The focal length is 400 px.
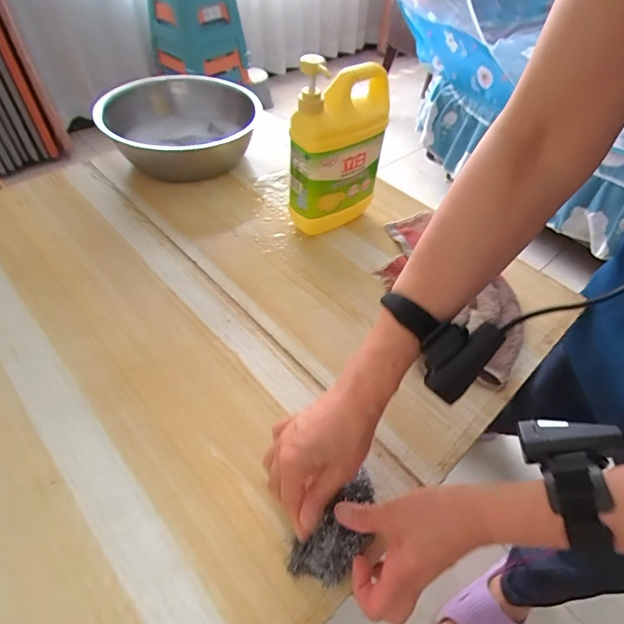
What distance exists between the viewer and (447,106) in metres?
1.427

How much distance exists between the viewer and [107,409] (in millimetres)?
443

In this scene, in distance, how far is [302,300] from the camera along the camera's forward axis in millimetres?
562

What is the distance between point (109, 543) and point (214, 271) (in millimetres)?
352

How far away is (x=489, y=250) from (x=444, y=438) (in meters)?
0.232

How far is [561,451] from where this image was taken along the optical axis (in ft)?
1.008

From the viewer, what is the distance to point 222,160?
2.361 ft

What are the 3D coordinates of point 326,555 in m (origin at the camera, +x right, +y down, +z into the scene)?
(0.012, 0.207, 0.342)

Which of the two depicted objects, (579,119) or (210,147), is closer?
(579,119)

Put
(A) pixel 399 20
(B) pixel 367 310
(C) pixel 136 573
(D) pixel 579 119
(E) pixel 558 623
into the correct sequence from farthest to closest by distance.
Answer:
(A) pixel 399 20
(E) pixel 558 623
(B) pixel 367 310
(C) pixel 136 573
(D) pixel 579 119

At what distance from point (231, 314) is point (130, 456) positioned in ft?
0.675

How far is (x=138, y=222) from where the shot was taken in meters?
0.643

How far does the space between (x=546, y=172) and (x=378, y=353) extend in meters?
0.174

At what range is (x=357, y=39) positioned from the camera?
2369 millimetres

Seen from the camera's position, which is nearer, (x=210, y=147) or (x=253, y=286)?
(x=253, y=286)

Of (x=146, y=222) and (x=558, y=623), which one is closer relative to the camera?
(x=146, y=222)

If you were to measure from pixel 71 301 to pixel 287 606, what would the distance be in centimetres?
44.6

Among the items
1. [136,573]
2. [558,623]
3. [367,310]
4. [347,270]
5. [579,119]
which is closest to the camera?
[579,119]

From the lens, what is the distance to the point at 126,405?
446 mm

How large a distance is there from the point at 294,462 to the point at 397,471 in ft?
0.471

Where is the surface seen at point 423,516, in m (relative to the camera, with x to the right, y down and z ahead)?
(0.088, 0.161, 0.318)

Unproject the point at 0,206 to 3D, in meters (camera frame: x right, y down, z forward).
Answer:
(-0.509, -0.172, 0.658)

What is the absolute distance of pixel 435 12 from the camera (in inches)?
58.43
